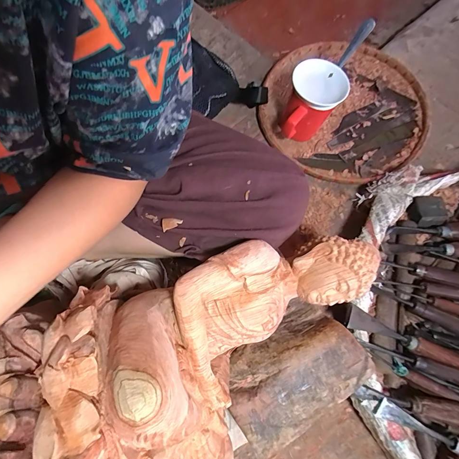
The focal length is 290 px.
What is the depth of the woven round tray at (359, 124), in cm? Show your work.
Endpoints: (256, 113), (430, 113)
True span ≈ 32.9 cm
Span in the image = 430 − 256 = 174 px
Depth = focal length × true span ÷ span in the image = 290 × 32.9 ÷ 174 = 54.8 cm
